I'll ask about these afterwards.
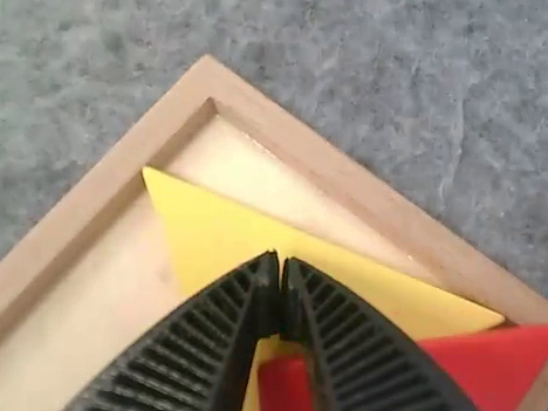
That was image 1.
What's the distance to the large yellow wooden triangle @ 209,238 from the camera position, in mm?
140
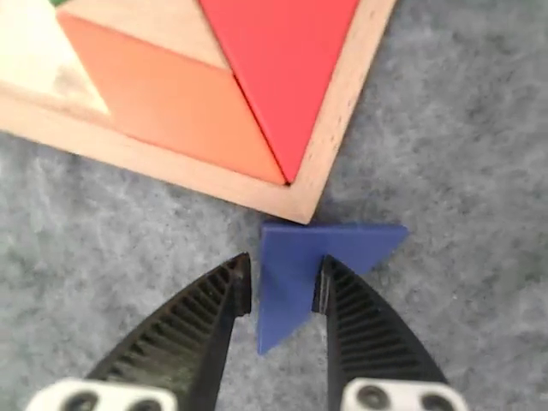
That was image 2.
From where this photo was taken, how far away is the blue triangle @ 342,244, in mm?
125
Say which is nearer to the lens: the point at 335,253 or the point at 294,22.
point at 294,22
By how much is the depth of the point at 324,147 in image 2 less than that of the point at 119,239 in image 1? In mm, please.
30
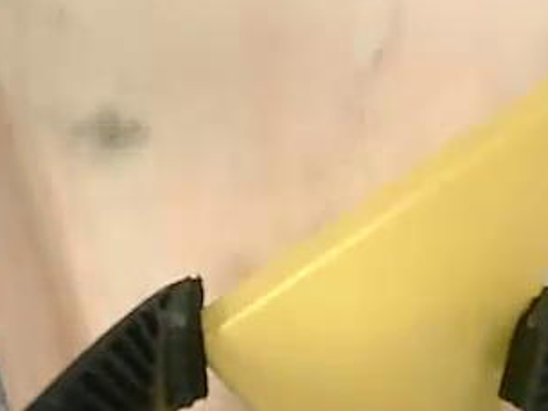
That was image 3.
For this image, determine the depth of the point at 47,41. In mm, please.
137
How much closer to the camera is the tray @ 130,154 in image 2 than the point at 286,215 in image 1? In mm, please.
29
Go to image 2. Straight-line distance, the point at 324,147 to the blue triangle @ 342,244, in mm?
32
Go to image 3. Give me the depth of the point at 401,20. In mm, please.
146
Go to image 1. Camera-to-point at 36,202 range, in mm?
150
